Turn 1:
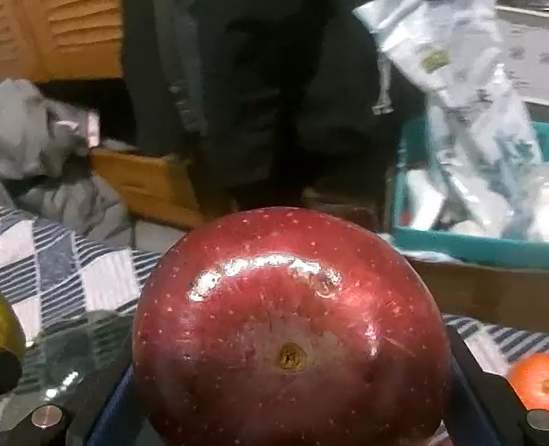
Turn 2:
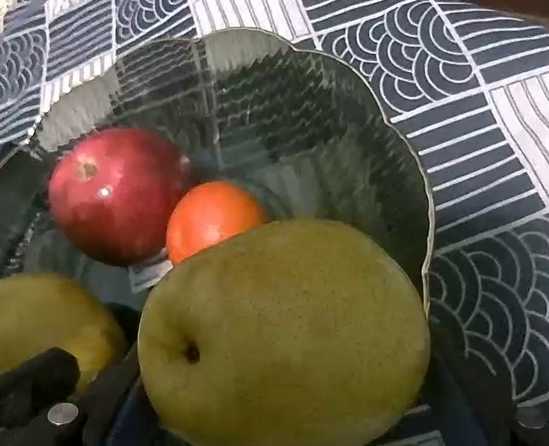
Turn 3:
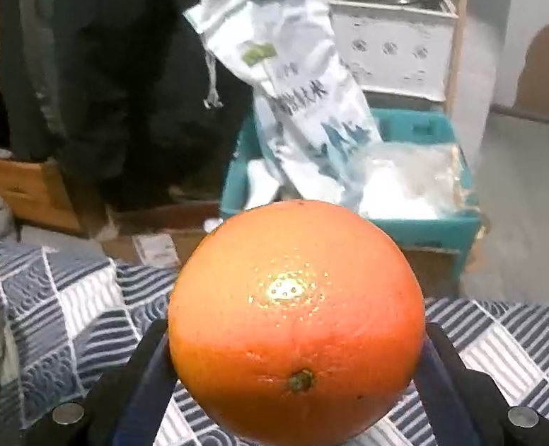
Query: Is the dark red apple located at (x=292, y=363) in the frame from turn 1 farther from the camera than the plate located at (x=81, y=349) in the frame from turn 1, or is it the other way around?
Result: The plate
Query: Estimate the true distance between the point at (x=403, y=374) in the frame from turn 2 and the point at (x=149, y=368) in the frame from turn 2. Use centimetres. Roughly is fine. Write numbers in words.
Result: Five centimetres
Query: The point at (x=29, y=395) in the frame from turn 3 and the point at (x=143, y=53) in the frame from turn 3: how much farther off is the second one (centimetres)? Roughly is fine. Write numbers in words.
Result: Twenty-eight centimetres
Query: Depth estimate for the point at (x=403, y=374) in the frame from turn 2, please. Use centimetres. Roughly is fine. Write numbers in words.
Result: Nine centimetres
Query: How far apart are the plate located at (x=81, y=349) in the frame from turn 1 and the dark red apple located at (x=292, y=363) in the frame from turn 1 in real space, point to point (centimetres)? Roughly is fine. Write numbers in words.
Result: Forty-four centimetres
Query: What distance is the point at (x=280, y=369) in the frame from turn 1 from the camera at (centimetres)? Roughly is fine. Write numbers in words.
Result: Eight centimetres
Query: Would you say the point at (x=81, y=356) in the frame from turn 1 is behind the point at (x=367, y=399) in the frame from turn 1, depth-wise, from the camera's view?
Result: Yes
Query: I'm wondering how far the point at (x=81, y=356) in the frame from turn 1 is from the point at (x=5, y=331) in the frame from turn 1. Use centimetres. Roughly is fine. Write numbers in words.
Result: Thirty-one centimetres
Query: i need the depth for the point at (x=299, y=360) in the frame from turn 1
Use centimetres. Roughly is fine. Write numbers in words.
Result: Eight centimetres
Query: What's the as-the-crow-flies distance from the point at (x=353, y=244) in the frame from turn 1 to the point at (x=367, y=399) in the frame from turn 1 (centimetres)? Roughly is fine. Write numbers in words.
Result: Three centimetres
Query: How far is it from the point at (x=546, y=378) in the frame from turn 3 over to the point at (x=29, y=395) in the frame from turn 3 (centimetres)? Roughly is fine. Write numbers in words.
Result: Forty-nine centimetres
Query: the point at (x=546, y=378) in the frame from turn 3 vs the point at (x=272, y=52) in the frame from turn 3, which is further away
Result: The point at (x=272, y=52) in the frame from turn 3
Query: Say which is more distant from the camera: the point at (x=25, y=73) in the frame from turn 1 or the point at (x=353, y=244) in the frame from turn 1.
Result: The point at (x=25, y=73) in the frame from turn 1
